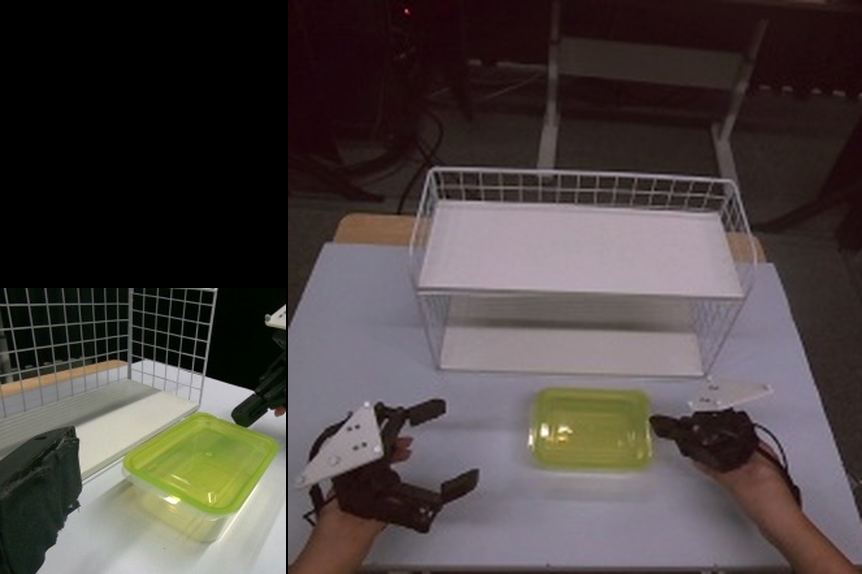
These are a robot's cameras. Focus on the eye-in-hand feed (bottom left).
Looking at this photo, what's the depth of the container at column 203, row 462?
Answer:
Somewhere near 31.3cm.
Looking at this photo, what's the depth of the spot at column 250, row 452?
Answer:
Somewhere near 30.4cm.
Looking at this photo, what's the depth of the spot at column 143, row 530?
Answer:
Somewhere near 25.0cm.
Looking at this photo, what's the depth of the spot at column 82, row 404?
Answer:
Somewhere near 43.4cm.
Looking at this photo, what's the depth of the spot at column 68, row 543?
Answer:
Somewhere near 23.8cm.
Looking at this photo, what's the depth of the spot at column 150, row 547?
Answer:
Somewhere near 23.4cm.
